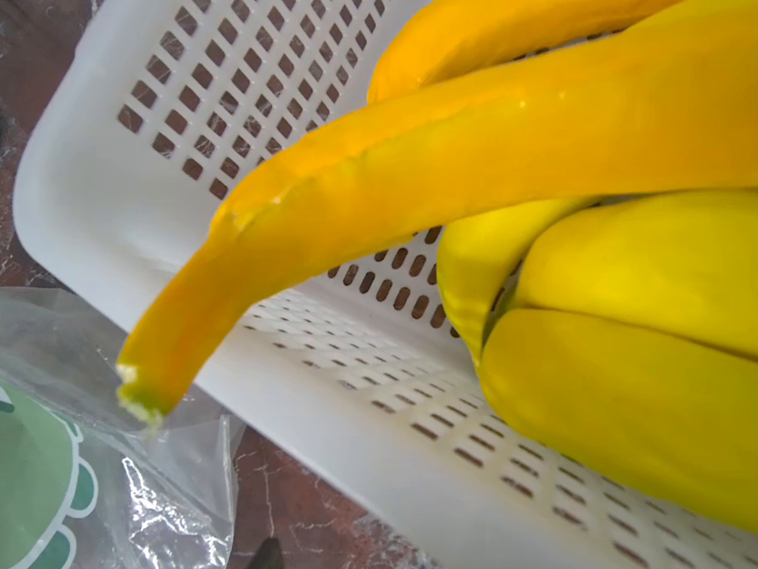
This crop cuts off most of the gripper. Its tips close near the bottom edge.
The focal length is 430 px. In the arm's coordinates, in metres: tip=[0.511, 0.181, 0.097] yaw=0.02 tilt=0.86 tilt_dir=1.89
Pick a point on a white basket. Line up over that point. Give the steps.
White basket: pixel (166, 59)
Going straight down, the gripper lands at: (440, 523)
Error right in the image ≈ -0.081 m
Error up in the image ≈ 0.157 m
Image right, in the arm's axes = (cos(yaw), sin(yaw)) = (cos(0.02), sin(0.02)) = (1.000, 0.020)
Image up, in the arm's axes = (-sin(yaw), cos(yaw)) = (-0.020, 1.000)
Move = error right · image right + error up · image up = -0.081 · (1.000, 0.020) + 0.157 · (-0.020, 1.000) = (-0.084, 0.155) m
Target = tip + move = (0.511, 0.181) + (-0.084, 0.155) = (0.427, 0.336) m
Distance to move = √((-0.084)² + 0.155²) = 0.176 m
Lined up to begin with (within 0.02 m)? 0.176 ≥ 0.02, so no
